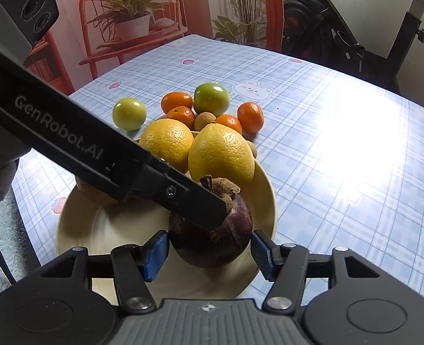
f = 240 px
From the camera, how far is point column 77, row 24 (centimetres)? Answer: Approximately 69.1 cm
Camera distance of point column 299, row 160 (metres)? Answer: Approximately 0.252 m
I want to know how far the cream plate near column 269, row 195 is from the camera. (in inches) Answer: Approximately 7.6 in
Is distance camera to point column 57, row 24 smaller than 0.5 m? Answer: No
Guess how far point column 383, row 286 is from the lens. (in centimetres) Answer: Approximately 5.3 cm
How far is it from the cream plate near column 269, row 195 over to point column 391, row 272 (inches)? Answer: Approximately 5.3 in
